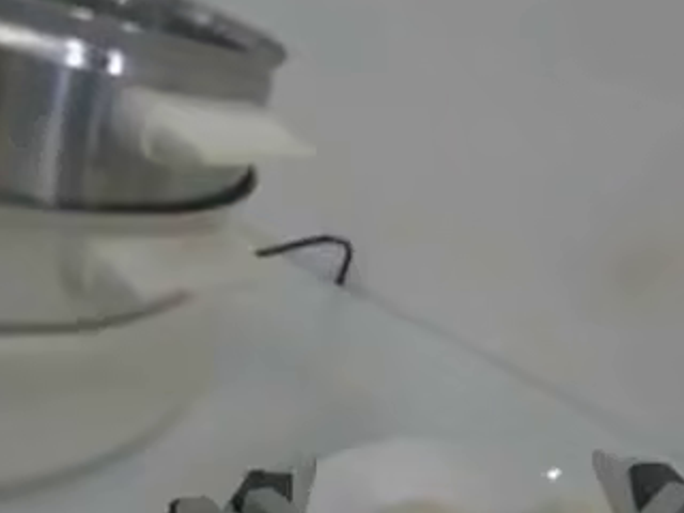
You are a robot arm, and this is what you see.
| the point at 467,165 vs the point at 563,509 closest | point at 563,509 |
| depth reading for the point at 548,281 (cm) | 57.6 |
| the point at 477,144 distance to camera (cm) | 58.6 |
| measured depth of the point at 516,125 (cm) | 56.9 |
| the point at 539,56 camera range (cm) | 55.2 |
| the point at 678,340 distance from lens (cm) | 53.5 |
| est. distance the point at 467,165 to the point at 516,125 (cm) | 5.3 |
